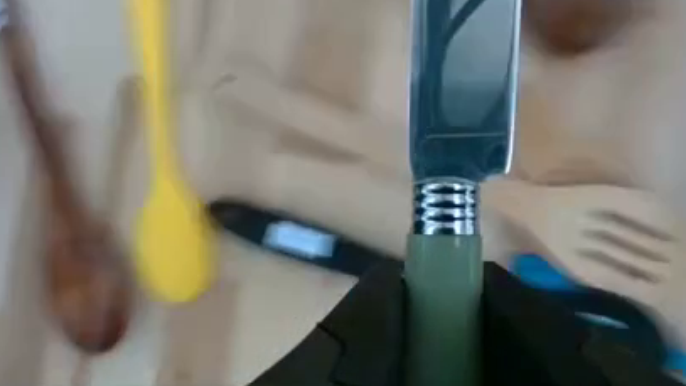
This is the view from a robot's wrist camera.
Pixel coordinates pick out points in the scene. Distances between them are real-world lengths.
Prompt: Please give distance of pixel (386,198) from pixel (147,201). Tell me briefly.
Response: The distance separating pixel (386,198) and pixel (147,201) is roughly 5.2 inches.

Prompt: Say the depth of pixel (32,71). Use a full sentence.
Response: Seen from the camera, pixel (32,71) lies at a depth of 12.1 inches.

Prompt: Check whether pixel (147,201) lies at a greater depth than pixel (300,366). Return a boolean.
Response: true

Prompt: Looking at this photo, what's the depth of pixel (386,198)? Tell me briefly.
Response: The distance from the camera to pixel (386,198) is 12.2 inches.

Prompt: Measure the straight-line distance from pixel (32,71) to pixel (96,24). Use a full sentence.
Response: Measured in 3D, the distance from pixel (32,71) to pixel (96,24) is 1.7 inches.

